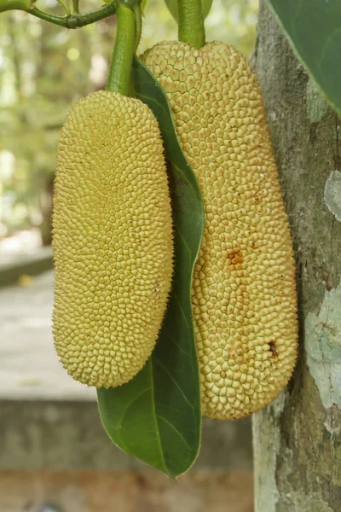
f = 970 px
Distance of the jackfruit at (234, 229) from the lens in cm?
about 48.0 cm
Distance of the green leaf at (173, 358) from the lens in cm?
about 48.8 cm
Distance of pixel (199, 95) from the lens in cm?
about 48.1 cm
Distance of pixel (180, 351) from the lens in cm?
about 48.3 cm
